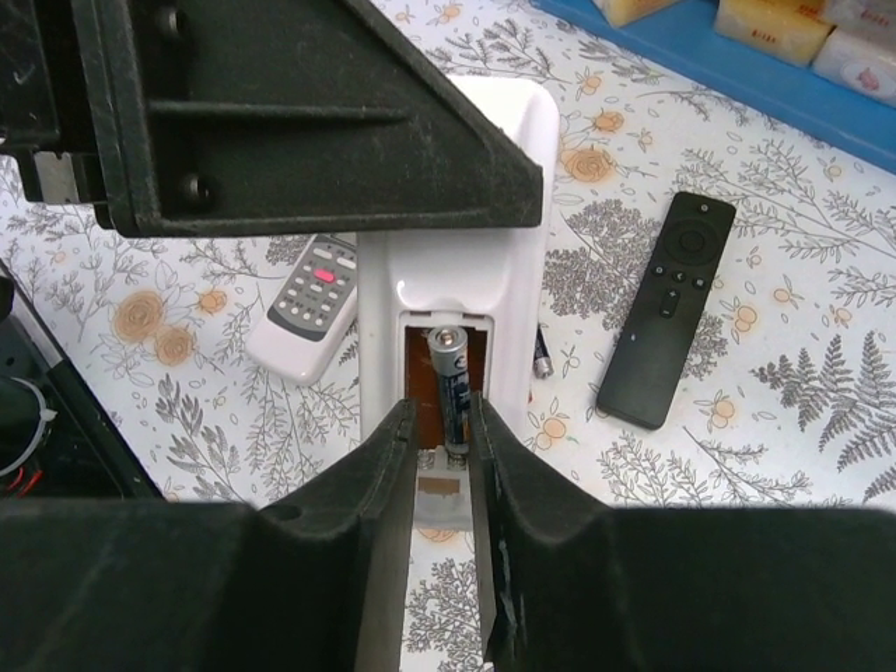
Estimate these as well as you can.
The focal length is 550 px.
Prompt: please estimate depth for the white remote at <300, 332>
(Unit: mm)
Response: 343 mm.

Prompt: Does the end effector need a leftward or rightward shift to align with the slim black remote at <646, 367>?
Response: Right.

Prompt: What is the projected distance from the fingertips to the slim black remote at <646, 367> along the approach direction? (Unit: mm)
Response: 106 mm.

Prompt: Left or right: which way must the jaws travel to line up with the white remote at <300, 332>?
Response: Left.

